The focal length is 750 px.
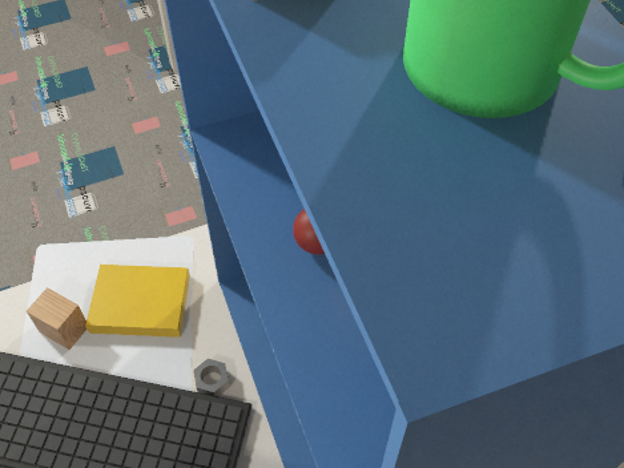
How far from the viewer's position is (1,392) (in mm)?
882

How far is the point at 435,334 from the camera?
0.283 meters

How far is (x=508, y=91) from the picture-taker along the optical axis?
331mm

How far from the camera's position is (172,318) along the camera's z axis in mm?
933

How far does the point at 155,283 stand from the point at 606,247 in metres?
0.731

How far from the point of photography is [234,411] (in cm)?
87.1

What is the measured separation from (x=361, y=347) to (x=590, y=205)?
31.4cm

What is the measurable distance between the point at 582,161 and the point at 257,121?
0.451 metres

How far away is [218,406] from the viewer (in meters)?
0.875

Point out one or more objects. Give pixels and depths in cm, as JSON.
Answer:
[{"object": "nut", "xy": [206, 370], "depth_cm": 90.7}, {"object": "box", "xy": [139, 301], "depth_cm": 94.6}]

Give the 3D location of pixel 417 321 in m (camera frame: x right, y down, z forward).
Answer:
(0.040, 0.033, 0.286)

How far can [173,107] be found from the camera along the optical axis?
7.707 ft

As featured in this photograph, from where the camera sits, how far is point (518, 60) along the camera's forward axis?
1.038ft

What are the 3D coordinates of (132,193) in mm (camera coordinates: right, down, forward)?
(-518, -117, 2157)
